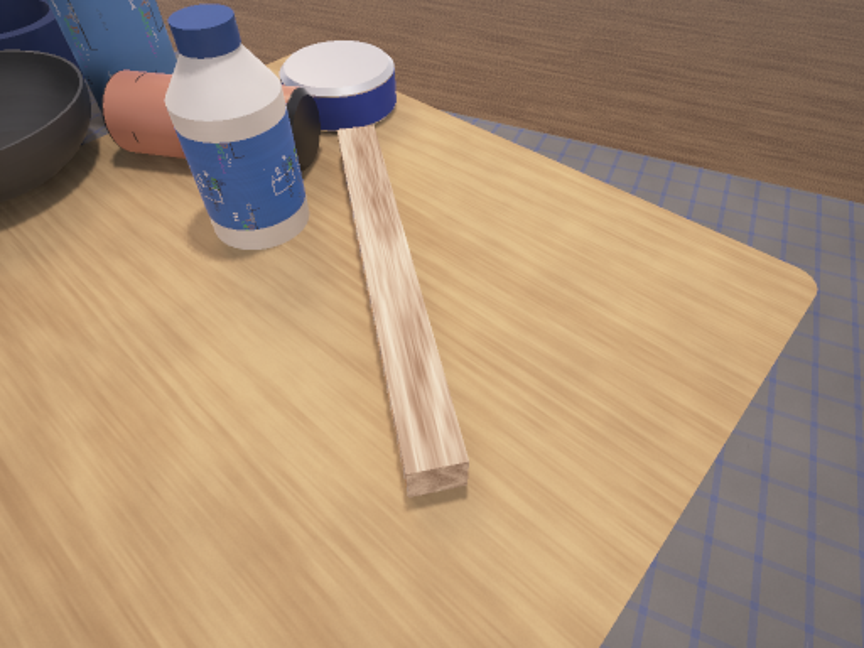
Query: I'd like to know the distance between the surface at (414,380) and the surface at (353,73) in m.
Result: 0.264 m
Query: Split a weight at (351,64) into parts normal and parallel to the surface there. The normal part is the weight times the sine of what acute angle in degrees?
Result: 90°
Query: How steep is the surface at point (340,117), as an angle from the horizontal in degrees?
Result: 90°
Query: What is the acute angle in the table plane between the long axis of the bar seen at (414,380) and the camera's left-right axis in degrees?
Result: 78°
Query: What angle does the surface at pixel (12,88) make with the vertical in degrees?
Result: 33°
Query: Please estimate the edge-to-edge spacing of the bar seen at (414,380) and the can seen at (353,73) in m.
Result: 0.027 m
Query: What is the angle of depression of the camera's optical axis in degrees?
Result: 49°
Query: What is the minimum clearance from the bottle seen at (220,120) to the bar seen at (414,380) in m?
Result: 0.026 m
